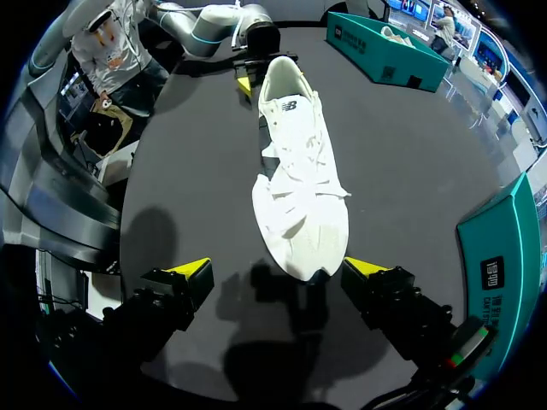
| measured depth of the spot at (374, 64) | 327 millimetres. |
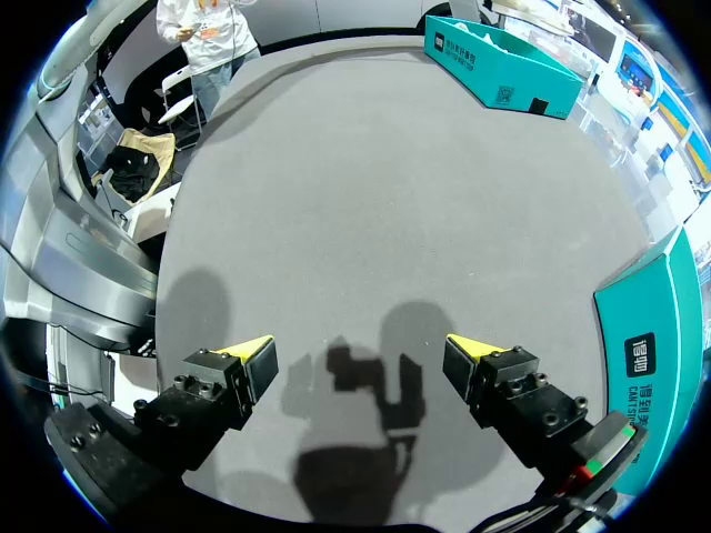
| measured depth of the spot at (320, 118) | 360 millimetres. |
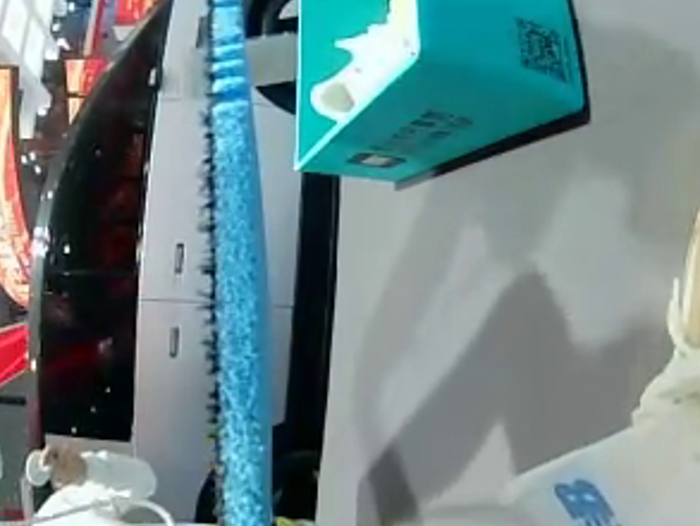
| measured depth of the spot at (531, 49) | 316 millimetres. |
